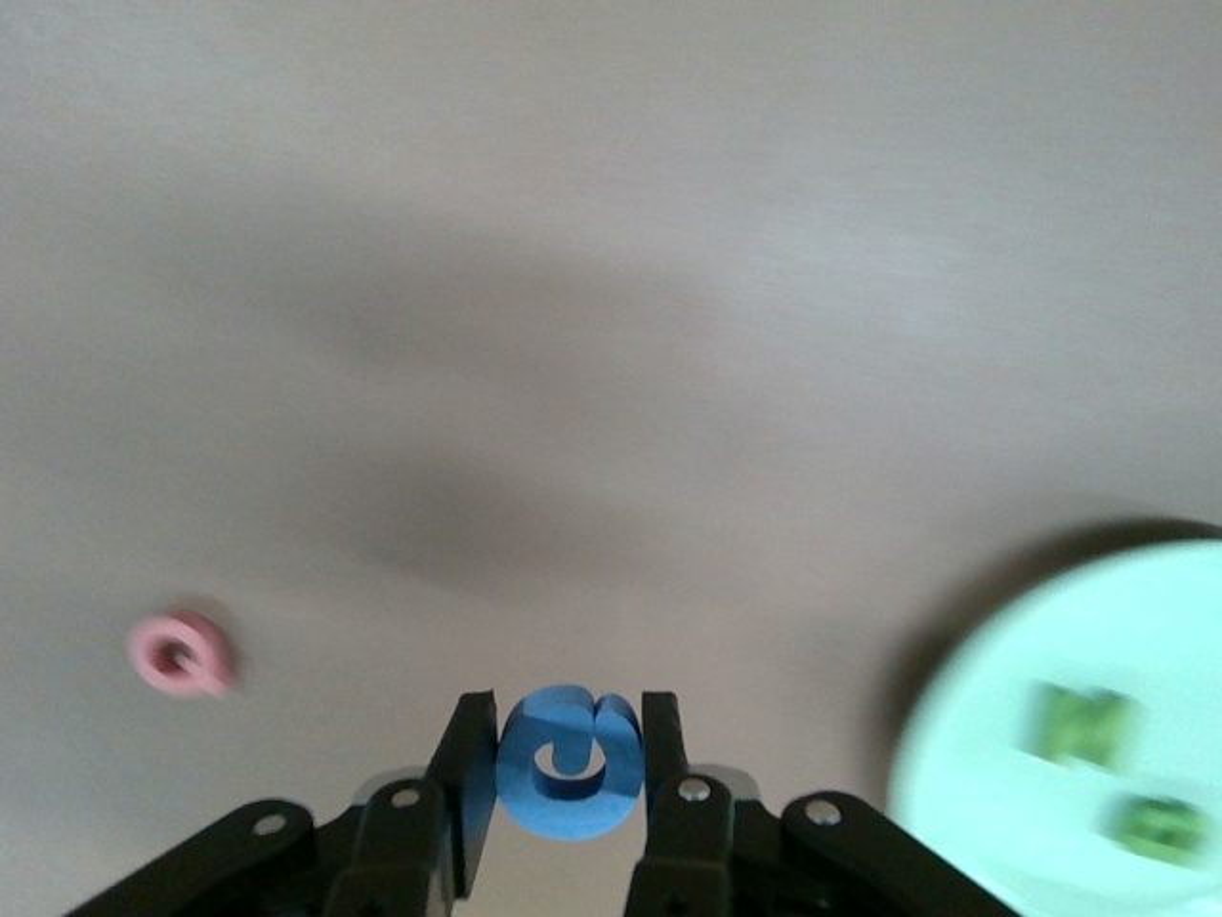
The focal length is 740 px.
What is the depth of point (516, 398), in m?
0.260
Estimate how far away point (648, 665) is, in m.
0.285
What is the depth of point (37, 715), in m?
0.300
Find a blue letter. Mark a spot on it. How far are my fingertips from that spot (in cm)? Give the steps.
Where the fingertips would meet: at (566, 730), depth ~ 16.4 cm
Blue letter: at (568, 763), depth ~ 14.4 cm
Ahead = object depth - fingertip depth = 14.4 - 16.4 = -2.0 cm
Right of the fingertips ~ 0.2 cm
Down from the fingertips ~ -0.1 cm
Total distance = sqrt(ahead**2 + right**2 + down**2) = sqrt((-2.0)**2 + 0.2**2 + (-0.1)**2) = 2.0 cm
